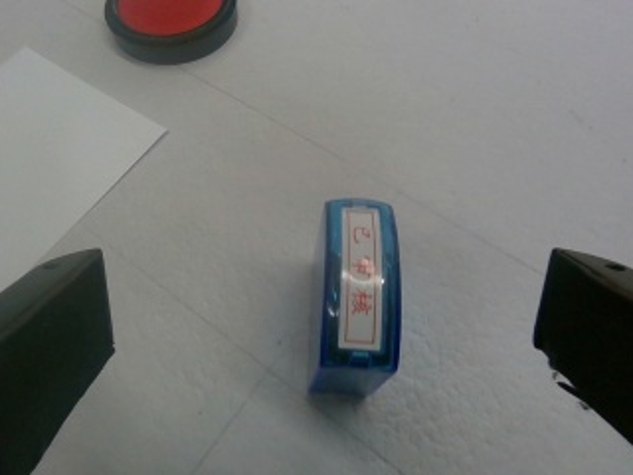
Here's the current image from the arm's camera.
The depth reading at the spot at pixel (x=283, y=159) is 8 inches.
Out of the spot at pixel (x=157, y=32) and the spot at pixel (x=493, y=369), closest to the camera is the spot at pixel (x=493, y=369).
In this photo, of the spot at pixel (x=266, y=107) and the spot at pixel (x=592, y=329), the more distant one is the spot at pixel (x=266, y=107).
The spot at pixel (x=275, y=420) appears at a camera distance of 6 inches.
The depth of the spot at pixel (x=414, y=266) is 7 inches.
